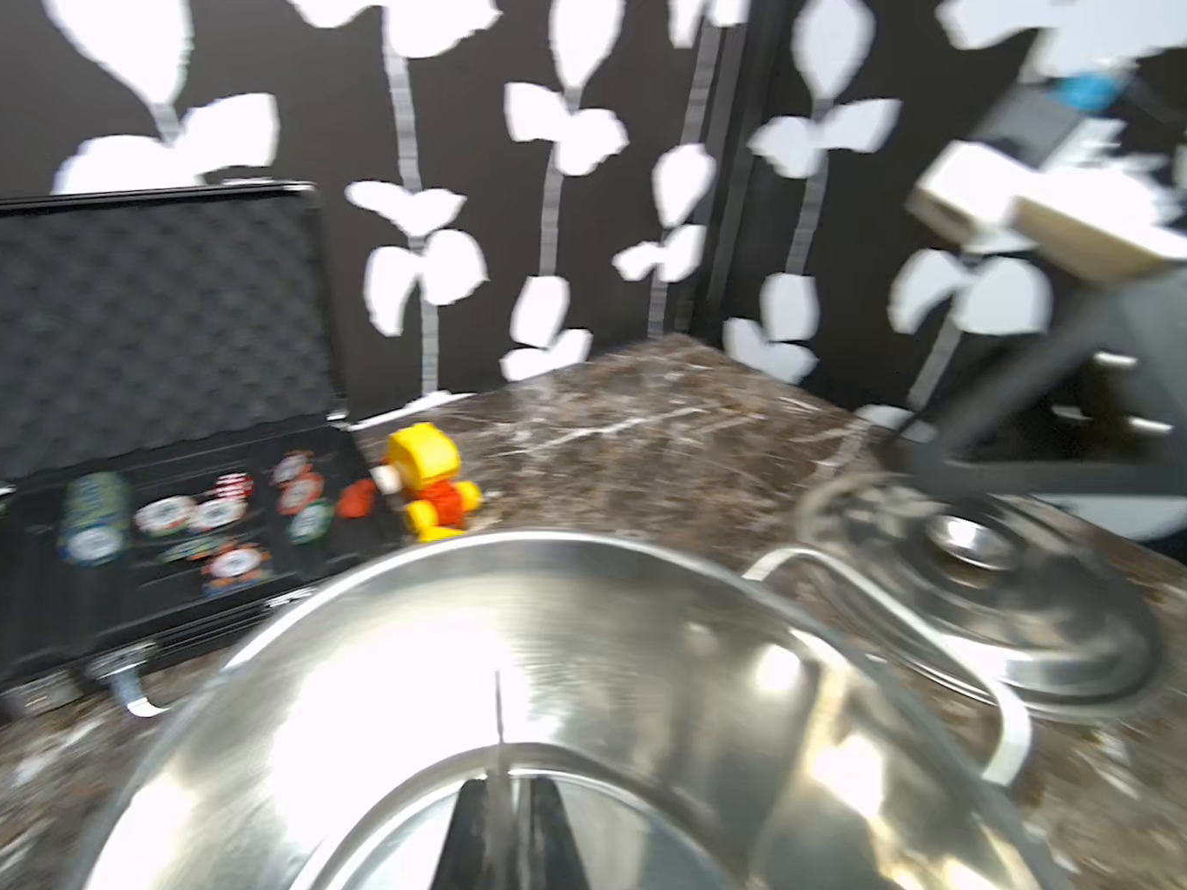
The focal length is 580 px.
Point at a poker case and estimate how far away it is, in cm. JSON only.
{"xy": [121, 326], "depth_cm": 47.6}
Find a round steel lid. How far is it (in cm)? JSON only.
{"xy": [1019, 593], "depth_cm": 45.5}
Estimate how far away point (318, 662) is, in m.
0.247
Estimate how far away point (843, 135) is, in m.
0.707
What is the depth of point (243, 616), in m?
0.406
